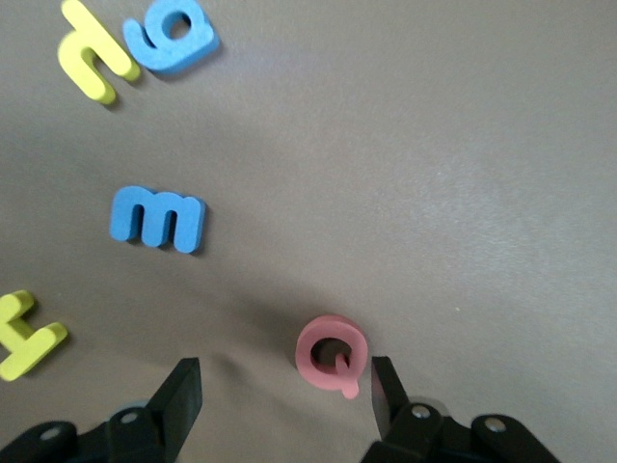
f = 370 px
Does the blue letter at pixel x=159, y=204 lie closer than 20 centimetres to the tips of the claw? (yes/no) yes
